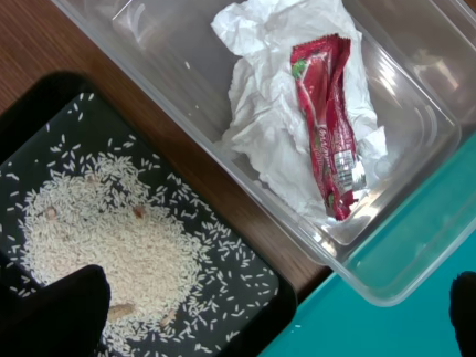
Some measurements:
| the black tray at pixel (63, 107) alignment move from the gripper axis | Left: 18.5 centimeters, then down: 2.1 centimeters |
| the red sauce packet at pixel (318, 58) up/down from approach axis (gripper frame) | Up: 2.1 centimeters |
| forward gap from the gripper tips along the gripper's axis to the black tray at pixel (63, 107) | 21.9 centimeters |
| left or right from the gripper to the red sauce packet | Right |
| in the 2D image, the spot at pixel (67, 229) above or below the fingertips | Above |
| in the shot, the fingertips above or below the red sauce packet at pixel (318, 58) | Below |
